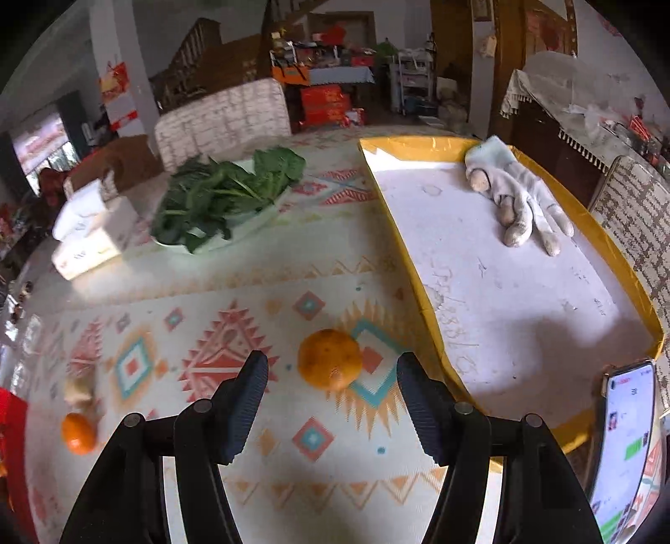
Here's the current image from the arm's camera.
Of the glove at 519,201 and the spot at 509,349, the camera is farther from the glove at 519,201.
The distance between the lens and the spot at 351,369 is 4.8 inches.
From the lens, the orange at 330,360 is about 4.7 inches away.
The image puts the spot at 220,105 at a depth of 21.1 inches.
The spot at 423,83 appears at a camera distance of 97.2 inches.
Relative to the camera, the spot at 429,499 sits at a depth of 3.6 inches.
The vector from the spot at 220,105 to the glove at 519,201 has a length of 29.1 inches.
